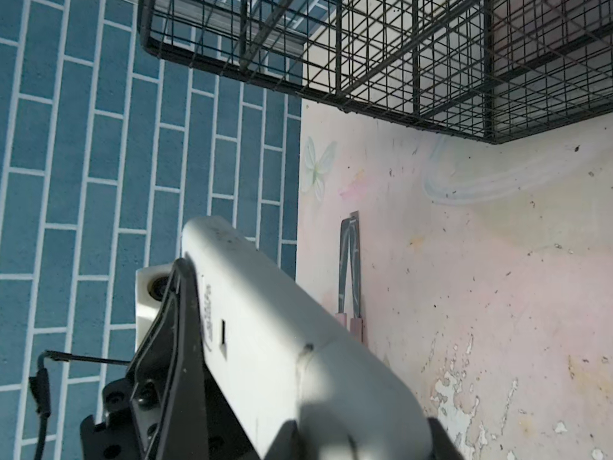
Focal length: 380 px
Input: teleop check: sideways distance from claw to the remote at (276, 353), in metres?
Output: left by 0.019 metres
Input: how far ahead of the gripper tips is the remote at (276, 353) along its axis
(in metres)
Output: 0.011 metres
